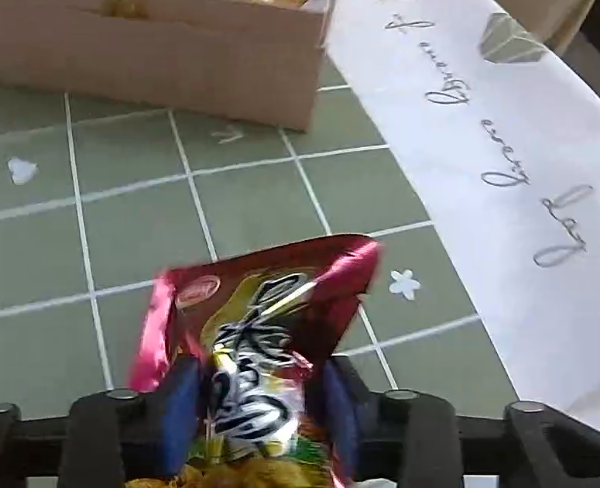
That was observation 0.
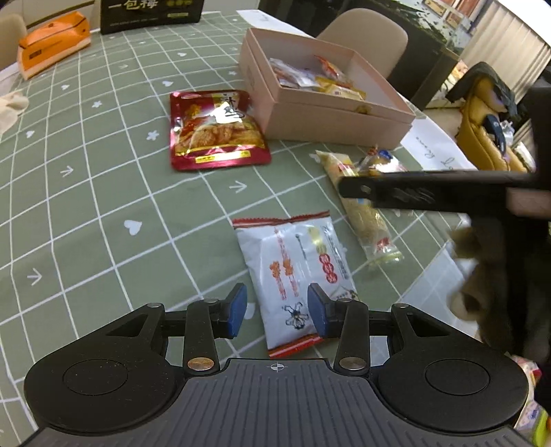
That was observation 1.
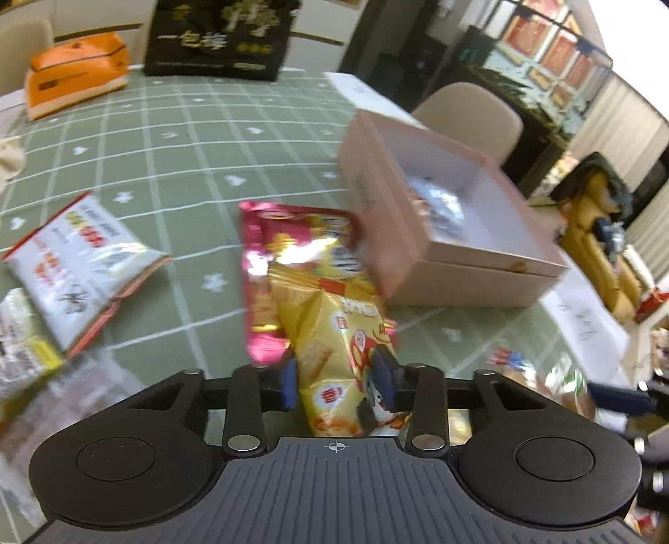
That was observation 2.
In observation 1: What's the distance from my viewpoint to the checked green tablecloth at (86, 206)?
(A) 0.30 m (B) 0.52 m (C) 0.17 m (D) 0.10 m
(C) 0.17 m
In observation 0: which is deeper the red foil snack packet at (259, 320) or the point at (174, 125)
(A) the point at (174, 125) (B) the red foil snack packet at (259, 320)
(A) the point at (174, 125)
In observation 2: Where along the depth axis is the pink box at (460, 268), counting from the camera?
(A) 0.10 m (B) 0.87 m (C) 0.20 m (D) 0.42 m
(C) 0.20 m
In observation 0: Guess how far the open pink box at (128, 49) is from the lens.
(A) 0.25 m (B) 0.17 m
(A) 0.25 m
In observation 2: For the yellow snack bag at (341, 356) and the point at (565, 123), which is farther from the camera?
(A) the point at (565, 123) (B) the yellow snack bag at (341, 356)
(A) the point at (565, 123)
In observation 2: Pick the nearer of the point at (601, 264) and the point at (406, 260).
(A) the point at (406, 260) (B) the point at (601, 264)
(A) the point at (406, 260)
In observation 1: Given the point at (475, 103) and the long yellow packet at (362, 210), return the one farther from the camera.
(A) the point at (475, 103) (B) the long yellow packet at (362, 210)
(A) the point at (475, 103)
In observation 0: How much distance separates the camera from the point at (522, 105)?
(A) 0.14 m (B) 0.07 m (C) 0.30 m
(C) 0.30 m
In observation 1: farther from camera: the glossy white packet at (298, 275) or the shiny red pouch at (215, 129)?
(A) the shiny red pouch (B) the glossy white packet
(A) the shiny red pouch
